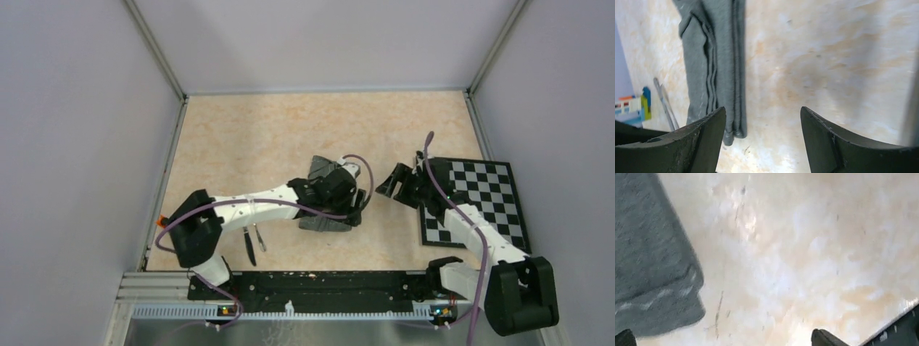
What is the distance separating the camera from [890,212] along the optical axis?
0.277 m

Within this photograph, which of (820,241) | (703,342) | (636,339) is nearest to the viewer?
(636,339)

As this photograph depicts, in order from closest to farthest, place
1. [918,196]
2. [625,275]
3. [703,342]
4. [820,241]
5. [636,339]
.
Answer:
1. [625,275]
2. [636,339]
3. [703,342]
4. [820,241]
5. [918,196]

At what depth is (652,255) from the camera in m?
0.184

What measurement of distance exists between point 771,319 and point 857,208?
0.097 m

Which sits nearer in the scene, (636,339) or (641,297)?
(641,297)

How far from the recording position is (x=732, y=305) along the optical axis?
0.236 meters

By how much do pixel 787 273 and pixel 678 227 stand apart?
0.084 m

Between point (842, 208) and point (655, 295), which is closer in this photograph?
point (655, 295)

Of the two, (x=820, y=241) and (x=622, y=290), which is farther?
(x=820, y=241)

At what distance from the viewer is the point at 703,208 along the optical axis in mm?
214

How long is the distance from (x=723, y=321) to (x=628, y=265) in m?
0.078

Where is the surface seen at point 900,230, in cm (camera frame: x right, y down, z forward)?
(9.8, -2.1, 28.6)

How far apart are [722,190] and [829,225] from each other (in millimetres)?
81

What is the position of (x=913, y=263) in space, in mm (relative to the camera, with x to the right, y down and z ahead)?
(114, 4, 300)

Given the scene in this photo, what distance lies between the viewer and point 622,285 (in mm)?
186

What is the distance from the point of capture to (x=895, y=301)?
0.987 feet

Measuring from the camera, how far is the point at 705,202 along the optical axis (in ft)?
0.700

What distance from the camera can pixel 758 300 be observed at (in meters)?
0.244

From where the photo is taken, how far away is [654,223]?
0.182 meters

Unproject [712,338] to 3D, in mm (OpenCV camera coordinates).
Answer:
(-37, 53, 236)
